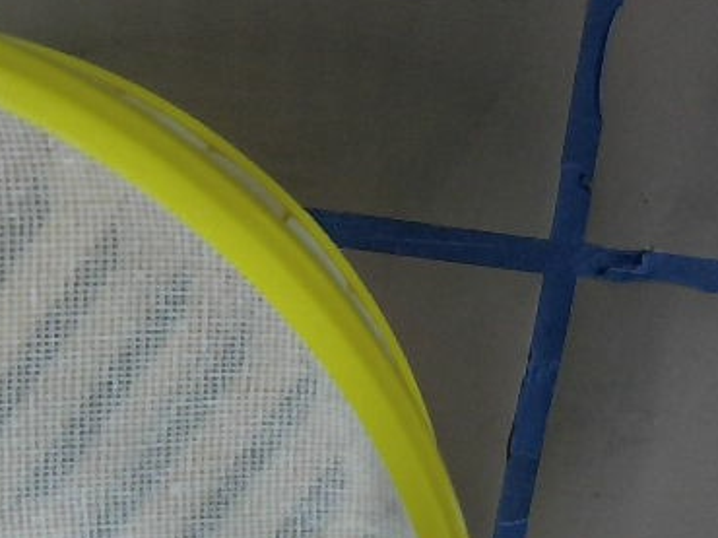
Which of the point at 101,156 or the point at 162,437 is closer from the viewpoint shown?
the point at 101,156

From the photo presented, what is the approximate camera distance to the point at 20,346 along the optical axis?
0.16m

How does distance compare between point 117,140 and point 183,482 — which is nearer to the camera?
point 117,140

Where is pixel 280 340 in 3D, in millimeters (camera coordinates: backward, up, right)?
(-155, -12, -14)

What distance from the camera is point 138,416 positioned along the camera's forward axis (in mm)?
163

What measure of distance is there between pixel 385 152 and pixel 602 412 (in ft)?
0.33

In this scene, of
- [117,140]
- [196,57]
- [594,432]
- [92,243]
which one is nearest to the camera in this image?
[117,140]

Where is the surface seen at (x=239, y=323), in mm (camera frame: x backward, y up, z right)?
(-156, -9, -21)

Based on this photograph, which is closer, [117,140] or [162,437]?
[117,140]

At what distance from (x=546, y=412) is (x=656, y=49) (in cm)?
10.7

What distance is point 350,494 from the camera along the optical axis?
157 mm

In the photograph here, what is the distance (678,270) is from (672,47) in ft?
0.20

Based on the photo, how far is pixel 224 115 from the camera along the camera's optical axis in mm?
247

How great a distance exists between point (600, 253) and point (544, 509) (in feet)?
0.27

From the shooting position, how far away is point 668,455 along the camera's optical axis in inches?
10.56

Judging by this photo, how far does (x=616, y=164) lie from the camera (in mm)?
252

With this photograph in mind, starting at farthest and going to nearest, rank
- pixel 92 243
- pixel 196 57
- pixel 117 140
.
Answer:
pixel 196 57
pixel 92 243
pixel 117 140

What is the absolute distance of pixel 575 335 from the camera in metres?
0.26

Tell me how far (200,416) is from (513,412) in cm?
12.8

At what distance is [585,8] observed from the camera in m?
0.24

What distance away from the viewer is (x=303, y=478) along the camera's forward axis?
160mm

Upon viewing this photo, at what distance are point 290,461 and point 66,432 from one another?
41 mm

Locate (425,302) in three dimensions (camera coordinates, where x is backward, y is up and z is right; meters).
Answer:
(-0.257, -0.010, 0.019)
